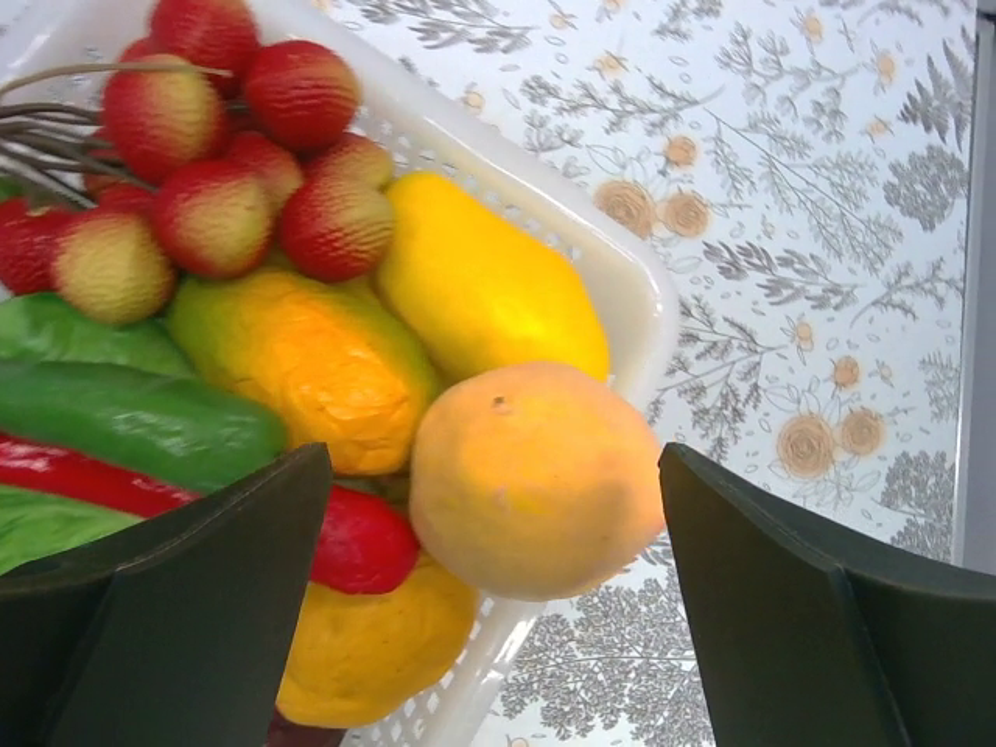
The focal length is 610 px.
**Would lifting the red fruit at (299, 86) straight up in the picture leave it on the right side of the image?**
no

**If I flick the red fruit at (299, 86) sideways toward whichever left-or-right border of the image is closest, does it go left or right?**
left

